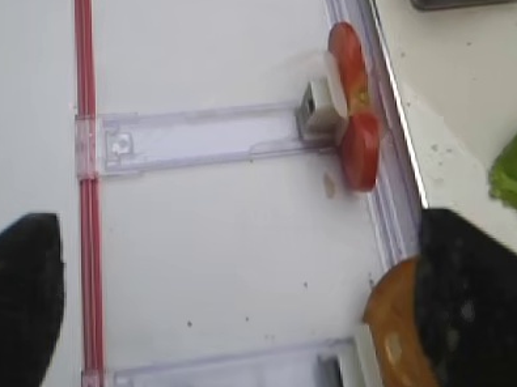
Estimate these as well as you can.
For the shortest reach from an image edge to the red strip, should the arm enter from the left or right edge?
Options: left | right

left

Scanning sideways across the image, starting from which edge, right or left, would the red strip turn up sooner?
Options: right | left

left

